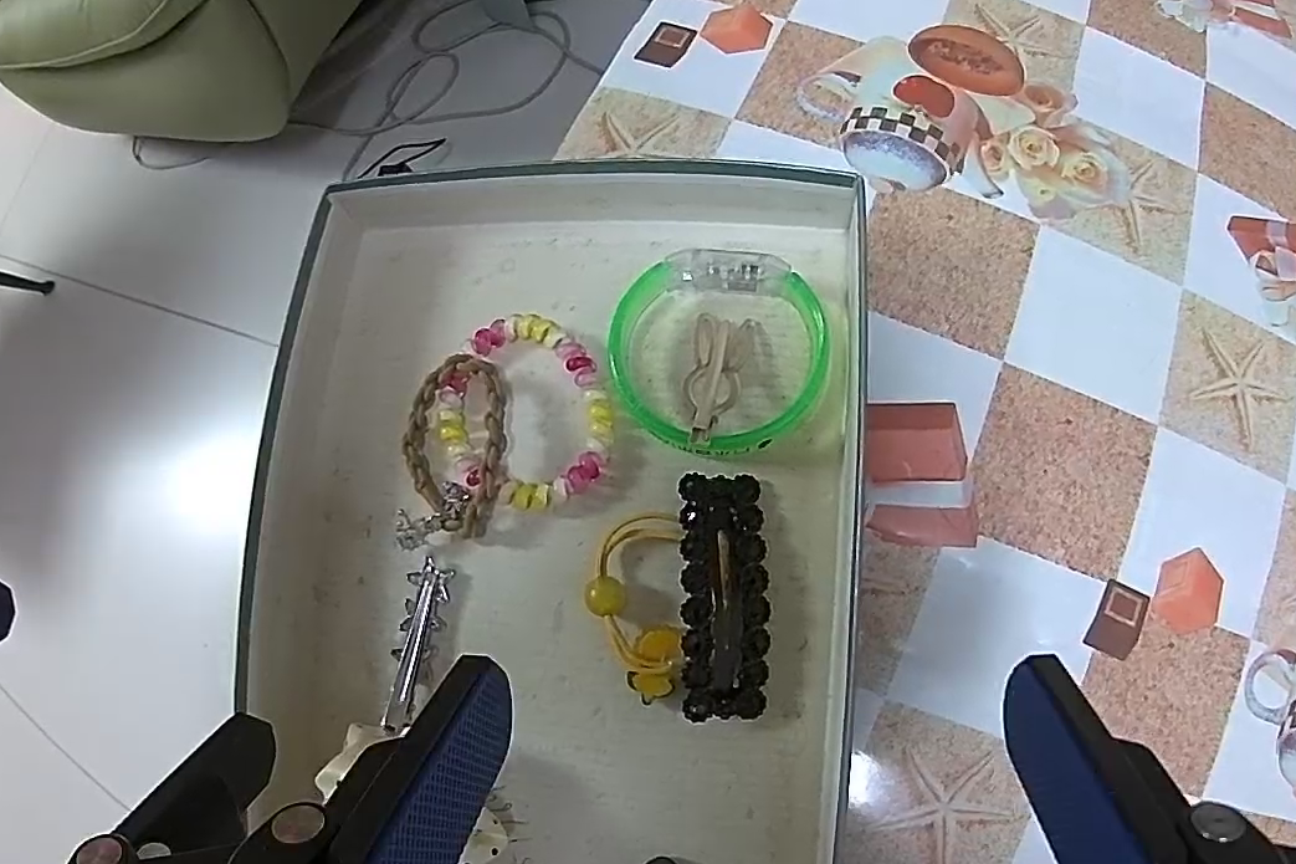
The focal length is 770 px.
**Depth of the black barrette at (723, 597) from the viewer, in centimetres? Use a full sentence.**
From where the picture was taken, the black barrette at (723, 597) is about 24.6 cm away.

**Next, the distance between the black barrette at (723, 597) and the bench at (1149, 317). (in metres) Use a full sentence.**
The actual distance between the black barrette at (723, 597) and the bench at (1149, 317) is close to 0.202 m.

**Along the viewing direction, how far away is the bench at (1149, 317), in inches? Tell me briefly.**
The bench at (1149, 317) is at a depth of 11.0 in.

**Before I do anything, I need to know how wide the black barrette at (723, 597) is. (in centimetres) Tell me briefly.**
For the black barrette at (723, 597), the width is 2.7 cm.

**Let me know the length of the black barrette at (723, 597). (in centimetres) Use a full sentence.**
At full length, the black barrette at (723, 597) measures close to 8.0 cm.

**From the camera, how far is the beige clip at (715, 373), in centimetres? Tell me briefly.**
The depth of the beige clip at (715, 373) is 26.9 cm.

